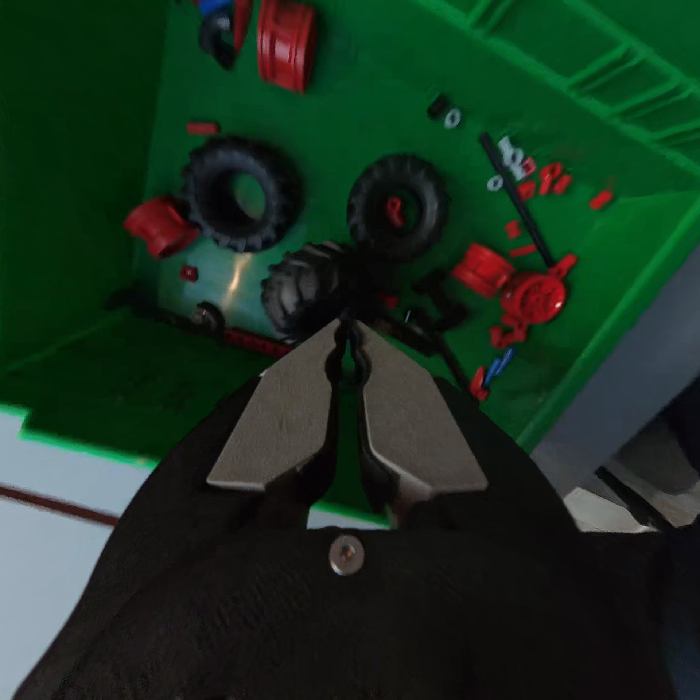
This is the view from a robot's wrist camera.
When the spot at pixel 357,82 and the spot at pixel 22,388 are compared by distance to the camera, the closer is the spot at pixel 22,388.
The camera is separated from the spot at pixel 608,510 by 147.3 cm.
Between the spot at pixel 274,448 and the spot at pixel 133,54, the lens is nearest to the spot at pixel 274,448.
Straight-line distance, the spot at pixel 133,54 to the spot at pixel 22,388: 15.7 cm.
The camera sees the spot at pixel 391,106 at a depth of 15.9 cm.
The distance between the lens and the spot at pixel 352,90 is 15.5 cm.
